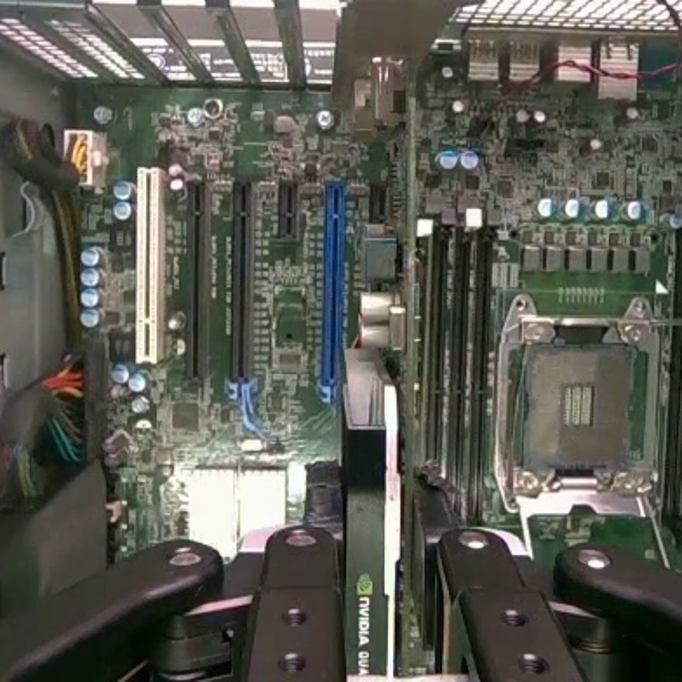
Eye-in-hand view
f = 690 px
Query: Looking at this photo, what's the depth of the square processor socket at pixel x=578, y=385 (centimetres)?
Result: 32.0 centimetres
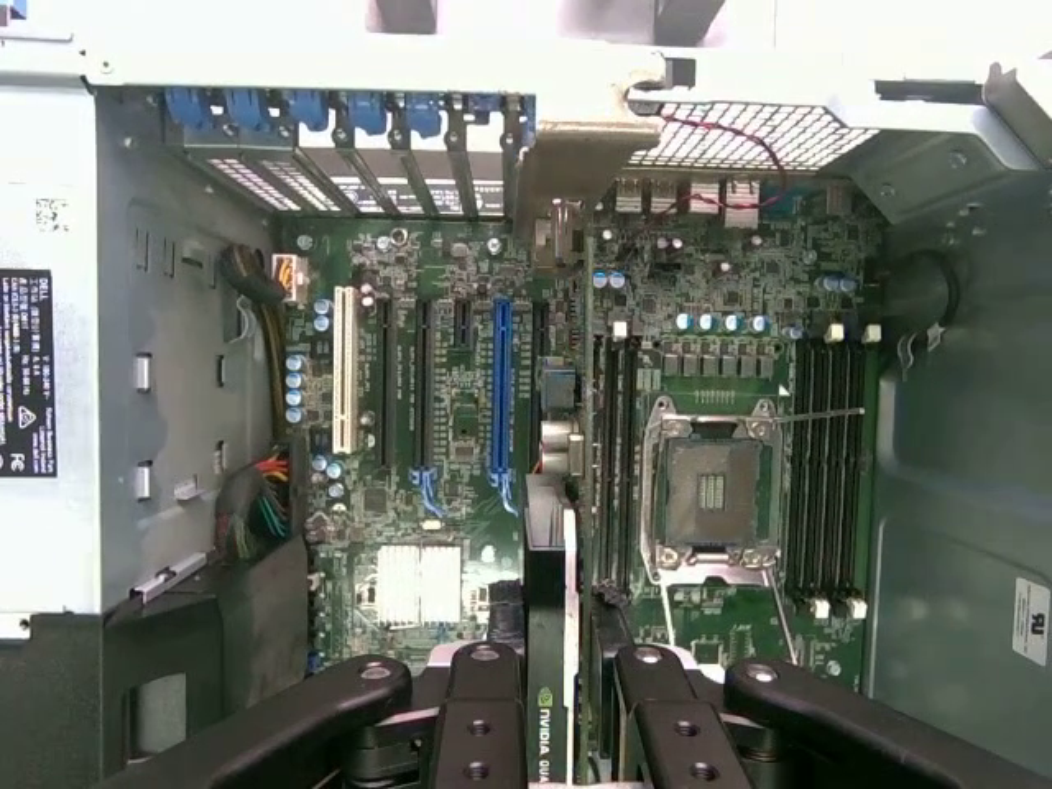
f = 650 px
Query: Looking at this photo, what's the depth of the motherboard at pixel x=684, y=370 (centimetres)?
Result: 34.6 centimetres
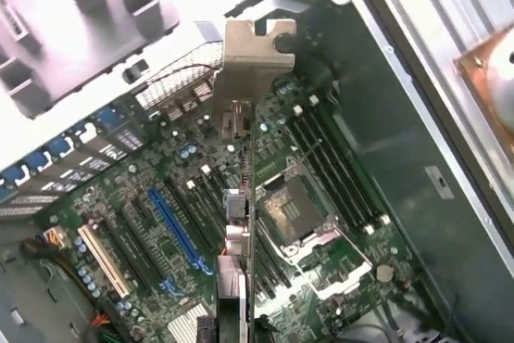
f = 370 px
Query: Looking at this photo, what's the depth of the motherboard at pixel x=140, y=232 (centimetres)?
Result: 39.2 centimetres
